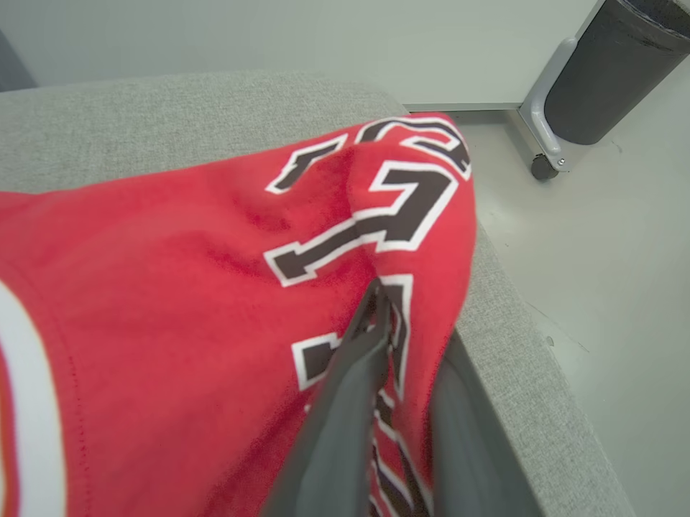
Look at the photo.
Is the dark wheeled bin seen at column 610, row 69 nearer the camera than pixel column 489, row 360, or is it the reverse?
pixel column 489, row 360
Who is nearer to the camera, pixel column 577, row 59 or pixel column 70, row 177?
pixel column 70, row 177
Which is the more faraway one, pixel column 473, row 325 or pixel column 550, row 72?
pixel column 550, row 72
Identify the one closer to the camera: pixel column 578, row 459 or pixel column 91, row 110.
pixel column 578, row 459
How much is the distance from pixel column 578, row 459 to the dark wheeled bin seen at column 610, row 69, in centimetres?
79.8 centimeters
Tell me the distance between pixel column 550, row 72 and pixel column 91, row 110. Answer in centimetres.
83.2 centimeters
